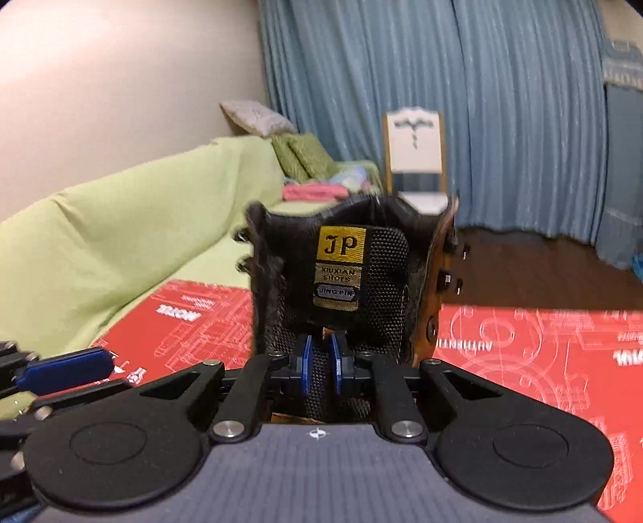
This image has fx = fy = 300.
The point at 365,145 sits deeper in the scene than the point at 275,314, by 2.0 m.
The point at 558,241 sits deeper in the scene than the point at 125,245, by 0.9 m.
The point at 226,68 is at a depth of 1.7 m.
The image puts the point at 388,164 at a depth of 1.8 m.
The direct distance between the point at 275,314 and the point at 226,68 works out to 2.2 m.
